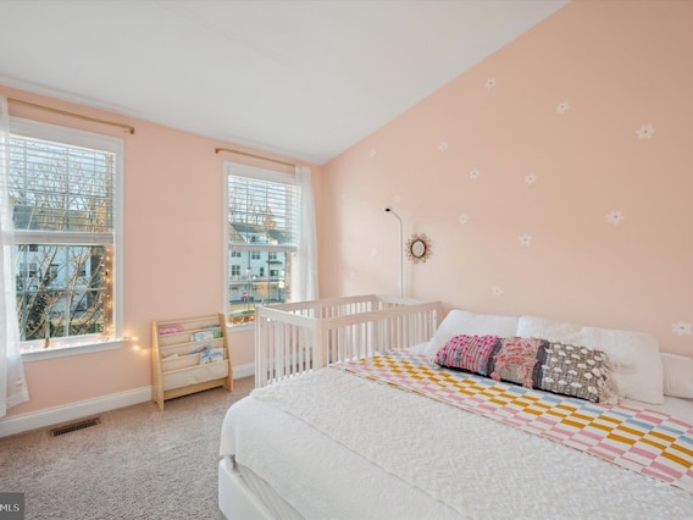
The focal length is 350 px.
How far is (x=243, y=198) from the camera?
3407 mm

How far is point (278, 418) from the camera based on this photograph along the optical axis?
4.50ft

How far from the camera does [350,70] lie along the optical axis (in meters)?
2.56

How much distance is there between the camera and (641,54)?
6.77ft

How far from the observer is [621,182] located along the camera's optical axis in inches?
83.7

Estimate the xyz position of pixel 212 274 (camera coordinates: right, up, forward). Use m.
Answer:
(-1.23, -0.13, 3.18)

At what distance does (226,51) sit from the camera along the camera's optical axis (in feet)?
7.24

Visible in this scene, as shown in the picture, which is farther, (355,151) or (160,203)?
(355,151)

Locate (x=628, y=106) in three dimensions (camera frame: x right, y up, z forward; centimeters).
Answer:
(161, 88, 210)

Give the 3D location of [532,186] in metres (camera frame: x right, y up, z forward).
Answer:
(1.26, 0.50, 2.46)

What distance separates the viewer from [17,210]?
7.42 feet

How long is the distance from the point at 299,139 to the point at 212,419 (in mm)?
2539

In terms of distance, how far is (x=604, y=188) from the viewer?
2.19 m

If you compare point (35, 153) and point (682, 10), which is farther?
point (35, 153)

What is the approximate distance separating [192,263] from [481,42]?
2.83m

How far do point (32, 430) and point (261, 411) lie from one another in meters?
2.02

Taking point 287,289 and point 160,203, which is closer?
point 160,203

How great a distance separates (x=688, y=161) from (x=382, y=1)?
1.86 m

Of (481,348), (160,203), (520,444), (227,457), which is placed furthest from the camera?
(160,203)

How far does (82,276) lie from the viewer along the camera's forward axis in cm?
254

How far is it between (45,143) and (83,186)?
0.35 meters

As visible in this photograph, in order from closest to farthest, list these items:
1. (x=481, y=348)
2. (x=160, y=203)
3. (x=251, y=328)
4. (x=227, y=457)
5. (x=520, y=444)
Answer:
(x=520, y=444)
(x=227, y=457)
(x=481, y=348)
(x=160, y=203)
(x=251, y=328)

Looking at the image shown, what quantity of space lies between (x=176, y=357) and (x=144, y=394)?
399mm
